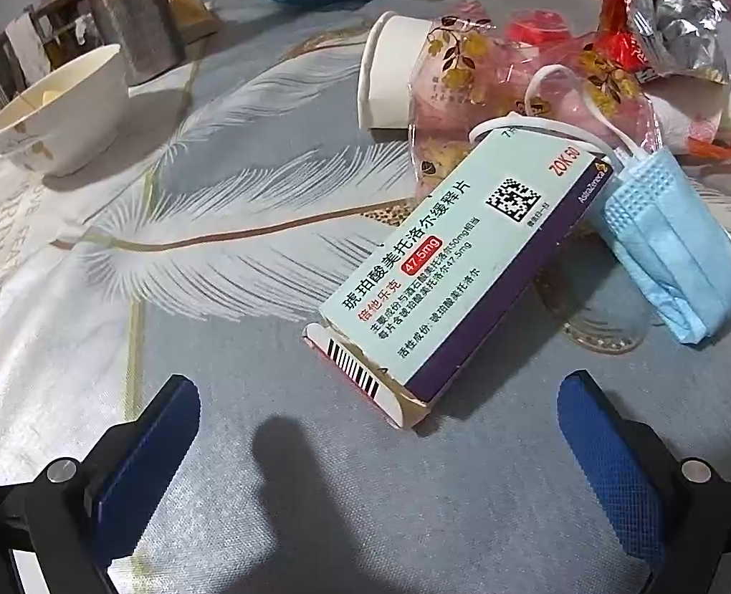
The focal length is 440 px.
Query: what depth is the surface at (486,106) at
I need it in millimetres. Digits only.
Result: 161
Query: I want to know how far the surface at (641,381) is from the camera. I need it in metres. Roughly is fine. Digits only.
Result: 0.12
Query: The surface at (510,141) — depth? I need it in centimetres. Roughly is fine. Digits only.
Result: 14
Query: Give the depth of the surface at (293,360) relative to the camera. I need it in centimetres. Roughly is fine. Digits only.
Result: 15
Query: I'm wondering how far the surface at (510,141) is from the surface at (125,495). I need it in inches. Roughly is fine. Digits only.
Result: 6
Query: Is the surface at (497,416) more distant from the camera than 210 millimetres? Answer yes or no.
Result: no
